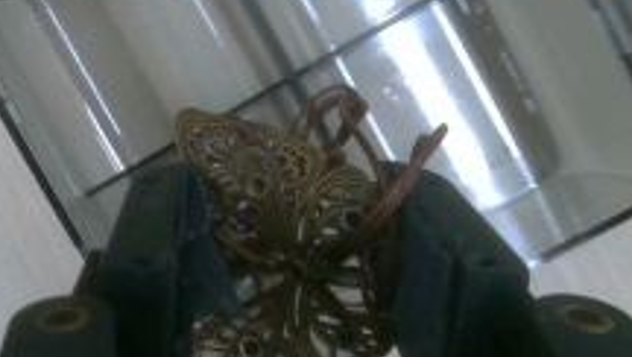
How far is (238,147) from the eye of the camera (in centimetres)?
10.5

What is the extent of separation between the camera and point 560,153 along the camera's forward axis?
0.191 metres

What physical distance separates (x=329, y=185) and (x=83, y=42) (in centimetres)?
10.3

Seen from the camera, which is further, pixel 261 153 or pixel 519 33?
pixel 519 33

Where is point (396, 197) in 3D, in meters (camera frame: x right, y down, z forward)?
(0.012, 0.003, 0.099)

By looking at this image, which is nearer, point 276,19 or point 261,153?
point 261,153

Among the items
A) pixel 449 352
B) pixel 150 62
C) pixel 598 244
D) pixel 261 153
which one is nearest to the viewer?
pixel 449 352

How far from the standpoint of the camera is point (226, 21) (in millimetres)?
176

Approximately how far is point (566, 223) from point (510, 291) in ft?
0.418

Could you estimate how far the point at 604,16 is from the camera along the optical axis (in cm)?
14.6

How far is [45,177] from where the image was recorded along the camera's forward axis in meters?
0.175

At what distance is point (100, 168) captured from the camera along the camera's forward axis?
6.95 inches

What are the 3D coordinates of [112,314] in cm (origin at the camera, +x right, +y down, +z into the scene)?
(-2.2, 1.5, 6.8)

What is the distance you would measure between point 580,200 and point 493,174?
0.086ft

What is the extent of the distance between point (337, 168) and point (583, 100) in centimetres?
11.2

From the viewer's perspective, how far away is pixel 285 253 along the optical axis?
0.353 ft

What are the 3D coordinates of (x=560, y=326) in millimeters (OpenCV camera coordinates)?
(25, 16, 71)

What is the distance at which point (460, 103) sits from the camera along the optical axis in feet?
0.611

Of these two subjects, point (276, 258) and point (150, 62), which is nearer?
point (276, 258)

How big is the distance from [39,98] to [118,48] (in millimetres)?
27

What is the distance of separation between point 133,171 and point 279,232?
85mm

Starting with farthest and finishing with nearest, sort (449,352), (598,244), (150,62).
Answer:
(598,244), (150,62), (449,352)

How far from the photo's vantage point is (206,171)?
107 millimetres
